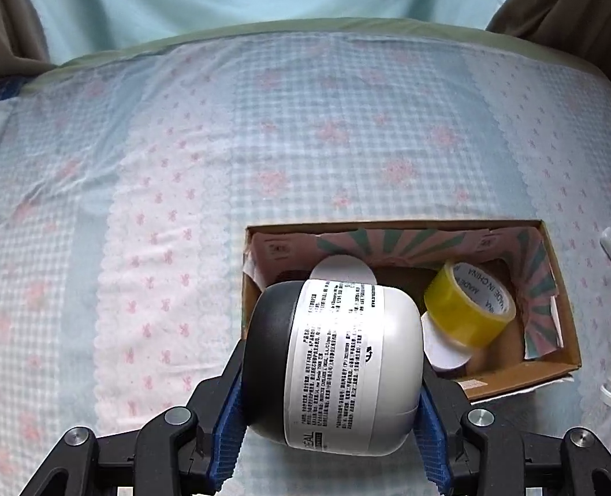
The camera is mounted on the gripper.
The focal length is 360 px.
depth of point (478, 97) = 53.4 centimeters
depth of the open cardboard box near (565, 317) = 28.7 centimeters
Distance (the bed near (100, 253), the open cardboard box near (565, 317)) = 56.5 centimeters
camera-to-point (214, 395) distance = 8.7 centimeters
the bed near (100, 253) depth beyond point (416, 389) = 34.4 centimeters
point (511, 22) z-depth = 65.5 centimeters
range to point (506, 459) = 5.6 centimeters
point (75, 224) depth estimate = 44.8 centimeters
